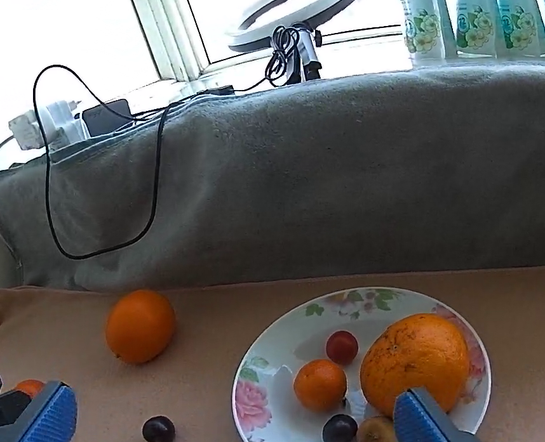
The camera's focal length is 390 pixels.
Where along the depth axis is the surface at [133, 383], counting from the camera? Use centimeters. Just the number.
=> 32.2
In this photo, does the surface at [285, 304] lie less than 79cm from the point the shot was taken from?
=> Yes.
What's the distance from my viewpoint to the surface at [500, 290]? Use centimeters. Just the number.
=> 29.8
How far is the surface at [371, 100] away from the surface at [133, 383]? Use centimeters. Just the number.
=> 31.7
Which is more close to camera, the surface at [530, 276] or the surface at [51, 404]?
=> surface at [51, 404]
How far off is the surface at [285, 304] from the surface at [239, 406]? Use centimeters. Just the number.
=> 13.5
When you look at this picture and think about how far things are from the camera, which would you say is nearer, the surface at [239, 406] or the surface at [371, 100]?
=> surface at [239, 406]
